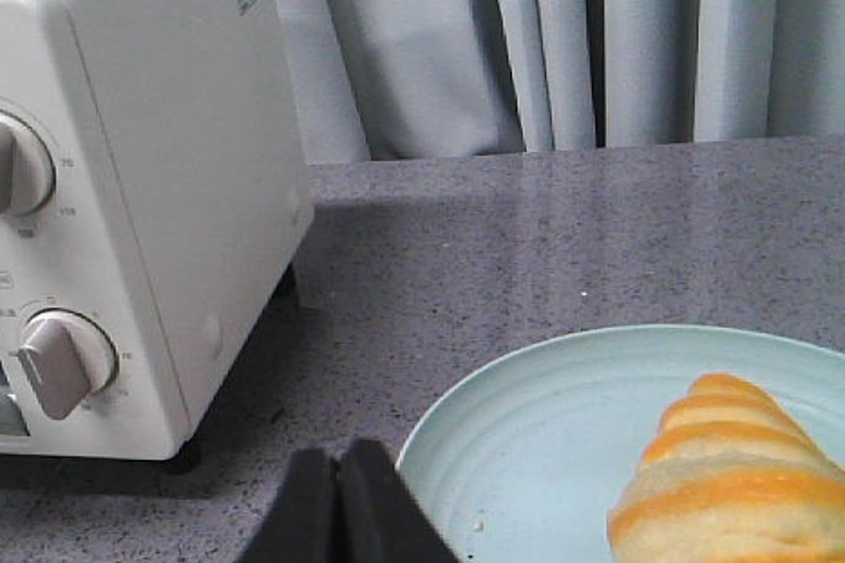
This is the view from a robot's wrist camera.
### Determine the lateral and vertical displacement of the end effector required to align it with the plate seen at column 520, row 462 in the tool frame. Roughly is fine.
right: 7 centimeters / down: 12 centimeters

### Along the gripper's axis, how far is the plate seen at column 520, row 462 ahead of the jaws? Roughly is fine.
20 centimeters

